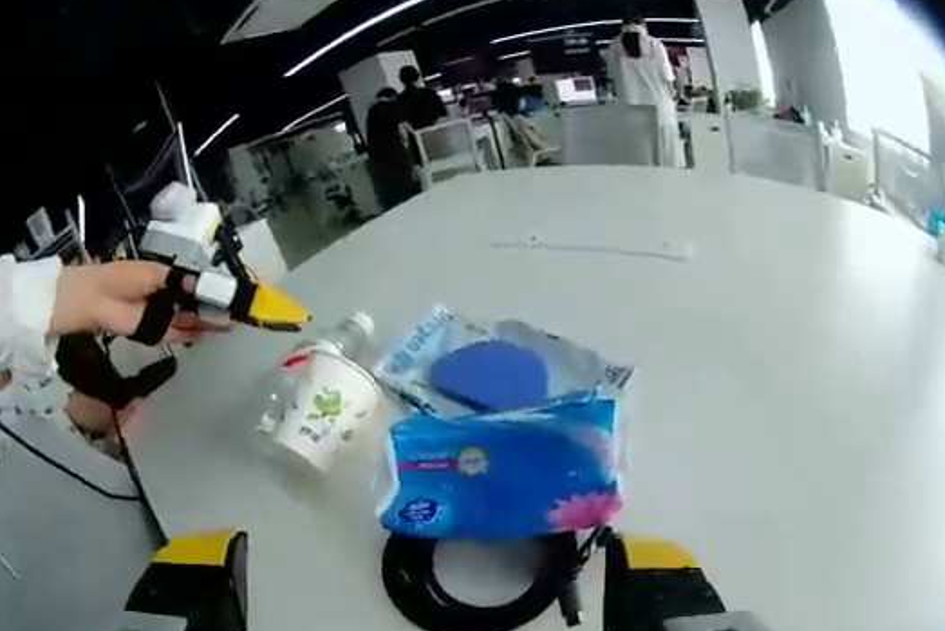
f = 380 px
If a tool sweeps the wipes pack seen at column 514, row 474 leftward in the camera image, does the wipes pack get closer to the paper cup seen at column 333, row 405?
yes

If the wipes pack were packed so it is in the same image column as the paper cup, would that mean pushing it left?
yes

